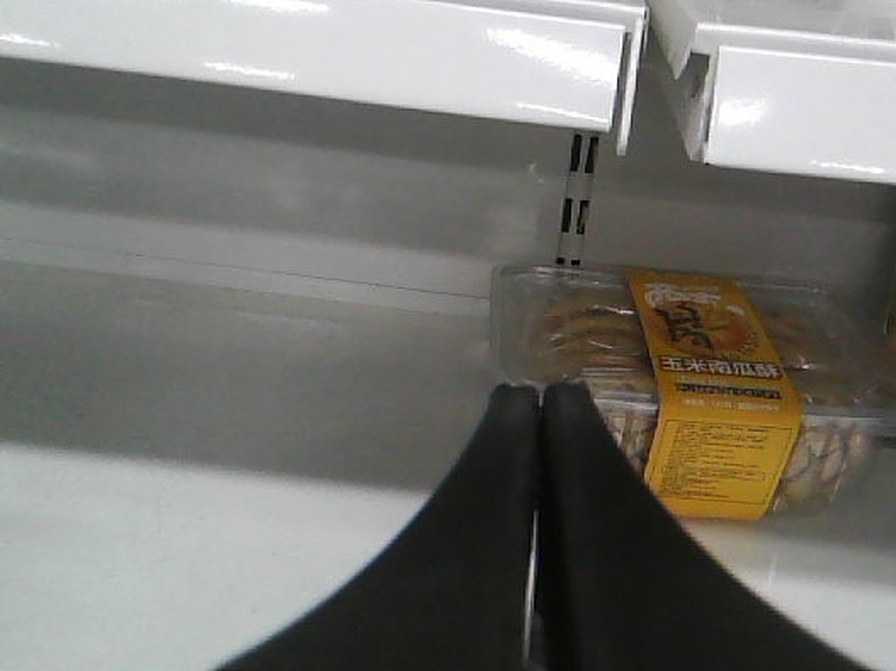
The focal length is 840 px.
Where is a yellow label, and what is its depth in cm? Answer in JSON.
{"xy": [731, 406], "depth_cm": 42.4}
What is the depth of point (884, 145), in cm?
20.1
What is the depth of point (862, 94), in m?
0.200
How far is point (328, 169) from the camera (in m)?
0.619
